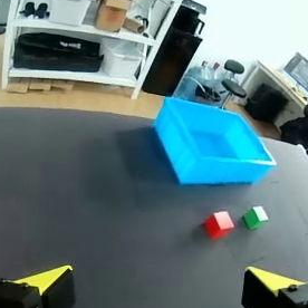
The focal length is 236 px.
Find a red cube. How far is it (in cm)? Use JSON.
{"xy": [218, 224], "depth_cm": 34.4}
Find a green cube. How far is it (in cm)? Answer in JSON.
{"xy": [257, 217], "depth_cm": 39.3}
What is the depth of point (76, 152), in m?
0.358
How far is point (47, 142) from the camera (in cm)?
34.1
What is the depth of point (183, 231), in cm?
34.3
